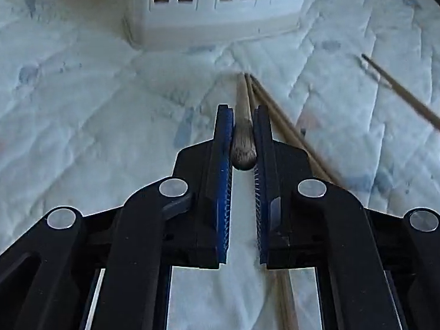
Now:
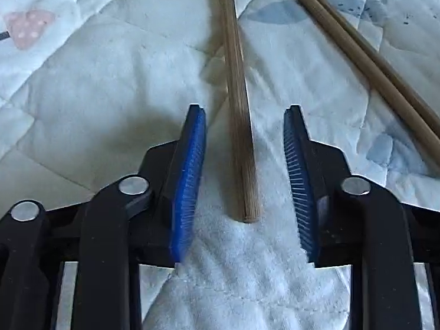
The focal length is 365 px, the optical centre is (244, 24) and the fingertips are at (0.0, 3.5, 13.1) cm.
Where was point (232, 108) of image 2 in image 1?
[280, 291]
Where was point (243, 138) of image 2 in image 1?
[290, 312]
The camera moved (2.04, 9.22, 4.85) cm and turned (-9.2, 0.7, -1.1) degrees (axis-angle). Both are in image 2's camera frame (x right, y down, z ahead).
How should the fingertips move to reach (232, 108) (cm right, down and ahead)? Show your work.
In image 1: (280, 291)
Lens distortion: too large to triangulate
Estimated depth ≈ 14.2 cm
Right of the camera = (x - centre x) × depth / focal length = (232 - 244) × 14.2 / 365 = -0.5 cm
Down from the camera = (y - centre y) × depth / focal length = (108 - 24) × 14.2 / 365 = 3.3 cm
From the fingertips = (right, down, depth) - fingertips = (-0.5, 3.3, 14.2) - (0.0, 3.5, 13.1) = (-0.5, -0.2, 1.1) cm
Is that point where the fingertips would close? maybe
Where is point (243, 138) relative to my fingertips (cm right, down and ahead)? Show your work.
In image 1: (290, 312)
Lens distortion: too large to triangulate
Estimated depth ≈ 13.2 cm
Right of the camera ≈ 0.0 cm
Down from the camera ≈ 4.3 cm
From the fingertips = (right, down, depth) - fingertips = (0.0, 4.3, 13.2) - (0.0, 3.5, 13.1) = (0.0, 0.8, 0.1) cm
Is that point where the fingertips would close? yes
